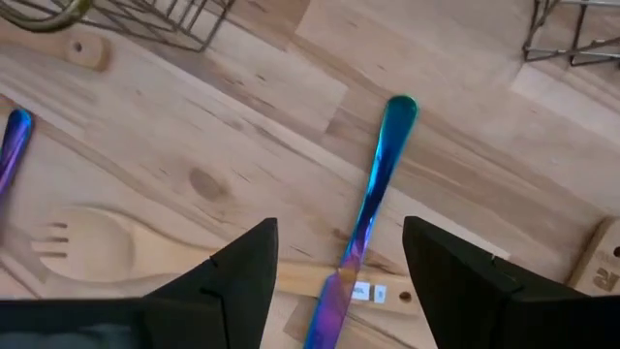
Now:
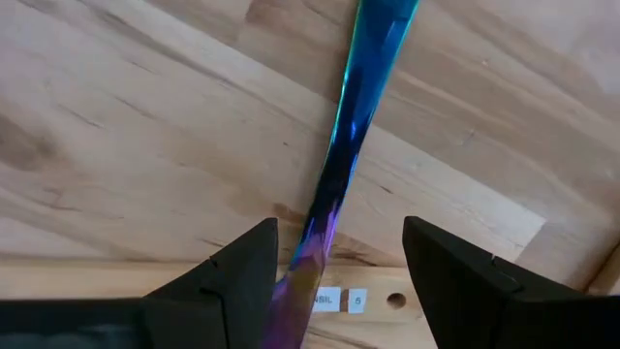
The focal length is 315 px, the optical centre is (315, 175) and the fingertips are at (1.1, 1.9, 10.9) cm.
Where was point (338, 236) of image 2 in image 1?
[370, 251]
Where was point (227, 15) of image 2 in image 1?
[317, 130]
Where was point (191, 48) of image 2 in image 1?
[297, 145]
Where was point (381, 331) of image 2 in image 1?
[397, 321]
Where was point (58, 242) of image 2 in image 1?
[217, 240]
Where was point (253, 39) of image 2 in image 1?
[329, 141]
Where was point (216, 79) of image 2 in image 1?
[308, 159]
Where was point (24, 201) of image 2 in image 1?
[207, 216]
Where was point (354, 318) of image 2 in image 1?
[378, 306]
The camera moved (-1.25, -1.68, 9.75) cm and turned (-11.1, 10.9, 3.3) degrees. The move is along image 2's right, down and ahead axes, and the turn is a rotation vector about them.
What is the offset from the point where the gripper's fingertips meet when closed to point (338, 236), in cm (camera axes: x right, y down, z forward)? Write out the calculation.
Same point in image 1: (370, 251)
Lens distortion: small
Without the rotation = (370, 251) rotated by (11.1, -10.9, -3.3) degrees = (311, 186)
Shift in y = 186 - 236 = -50 px
Pixels from centre = 186 - 175 = 11 px
Depth = (focal length · move down - pixels from centre · move ahead) / shift = (315 · (-1.68) - 11 · 9.75) / (-50) = (-529.2 - 107.25) / (-50) = -636.45 / (-50) = 12.7 cm
Right of the camera = (x - centre x) · depth / focal length = (338 - 315) · 12.7 / 315 = 0.9 cm
Down from the camera = (y - centre y) · depth / focal length = (236 - 175) · 12.7 / 315 = 2.5 cm
From the fingertips = (right, down, depth) - fingertips = (0.9, 2.5, 12.7) - (1.1, 1.9, 10.9) = (-0.2, 0.6, 1.8) cm
Between the fingers? maybe
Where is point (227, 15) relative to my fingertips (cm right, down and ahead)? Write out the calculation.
Same point in image 1: (317, 130)
Lens distortion: small
Without the rotation = (317, 130) rotated by (11.1, -10.9, -3.3) degrees = (250, 65)
Shift in y = 65 - 15 = 50 px
Pixels from centre = 65 - 175 = -110 px
Depth = (focal length · move down - pixels from centre · move ahead) / shift = (315 · (-1.68) - (-110) · 9.75) / 50 = (-529.2 - (-1072.5)) / 50 = 543.3 / 50 = 10.9 cm
Right of the camera = (x - centre x) · depth / focal length = (227 - 315) · 10.9 / 315 = -3.0 cm
Down from the camera = (y - centre y) · depth / focal length = (15 - 175) · 10.9 / 315 = -5.5 cm
From the fingertips = (right, down, depth) - fingertips = (-3.0, -5.5, 10.9) - (1.1, 1.9, 10.9) = (-4.1, -7.4, 0.0) cm
Between the fingers? no
